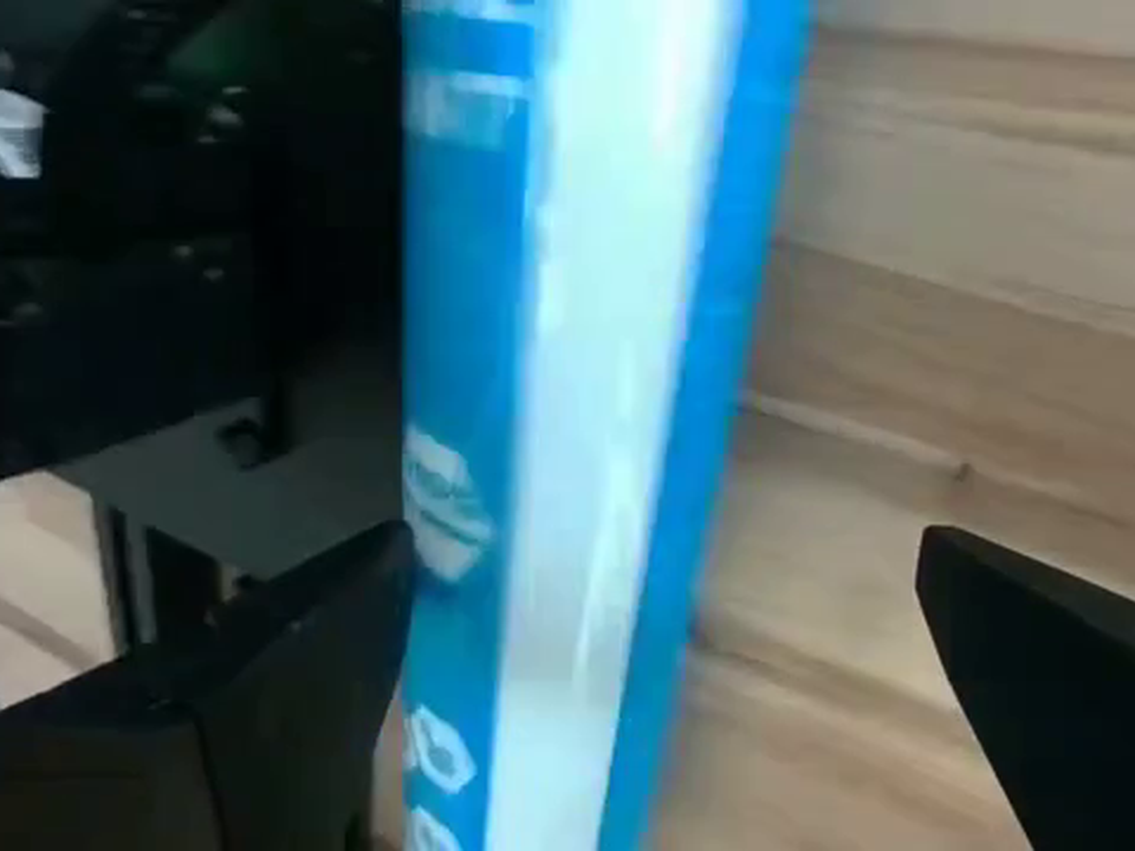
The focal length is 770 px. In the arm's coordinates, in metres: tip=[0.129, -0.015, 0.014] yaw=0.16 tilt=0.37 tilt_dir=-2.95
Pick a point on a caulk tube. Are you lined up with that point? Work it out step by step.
Caulk tube: pixel (587, 202)
Going straight down, the gripper lands at: (732, 485)
Gap right in the picture: about -0.010 m
Gap up in the picture: about 0.050 m
Picture right, in the arm's axes = (cos(yaw), sin(yaw)) = (cos(0.16), sin(0.16)) = (0.987, 0.159)
Picture up, in the arm's axes = (-sin(yaw), cos(yaw)) = (-0.159, 0.987)
Move = gap right * picture right + gap up * picture up = -0.010 * (0.987, 0.159) + 0.050 * (-0.159, 0.987) = (-0.018, 0.048) m
Target = tip + move = (0.129, -0.015) + (-0.018, 0.048) = (0.111, 0.033) m
Distance to move = sqrt((-0.018)^2 + 0.048^2) = 0.051 m
Lined up (within 0.02 m)? 0.051 >= 0.02, so no
